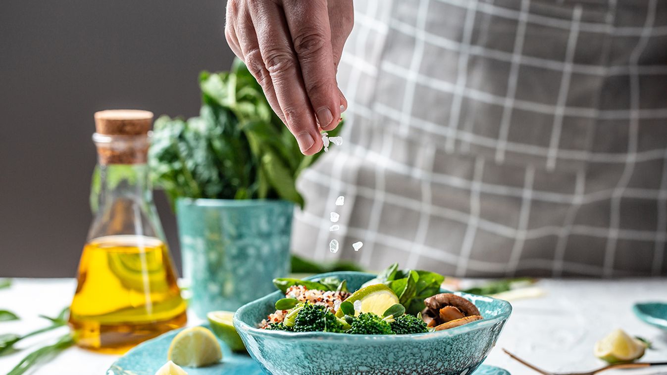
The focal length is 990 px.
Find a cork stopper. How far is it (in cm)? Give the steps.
Position in the image: (123, 136)
Opposite edges: (97, 155), (152, 114)
Size in the image = √((152 − 97)² + (155 − 114)²) = 69 px
Physical size ≈ 5.7 cm
Depth = focal length × physical size ÷ size in the image = 990 × 5.7 ÷ 69 = 81.8 cm
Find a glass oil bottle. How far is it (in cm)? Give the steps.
Position in the image: (123, 246)
Opposite edges: (123, 110), (123, 350)
Size in the image = 350 − 110 = 240 px
Physical size ≈ 20.3 cm
Depth = focal length × physical size ÷ size in the image = 990 × 20.3 ÷ 240 = 83.7 cm
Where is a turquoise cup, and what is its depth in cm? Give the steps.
Position in the image: (232, 250)
Opposite edges: (189, 304), (280, 200)
Size in the image = √((280 − 189)² + (304 − 200)²) = 138 px
Physical size ≈ 12.6 cm
Depth = focal length × physical size ÷ size in the image = 990 × 12.6 ÷ 138 = 90.4 cm
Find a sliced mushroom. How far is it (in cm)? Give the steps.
Position in the image: (449, 311)
Opposite edges: (422, 311), (479, 311)
Size in the image = 479 − 422 = 57 px
Physical size ≈ 3.9 cm
Depth = focal length × physical size ÷ size in the image = 990 × 3.9 ÷ 57 = 67.7 cm
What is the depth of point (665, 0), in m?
1.215
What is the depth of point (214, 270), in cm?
90.4
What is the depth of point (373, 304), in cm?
68.2
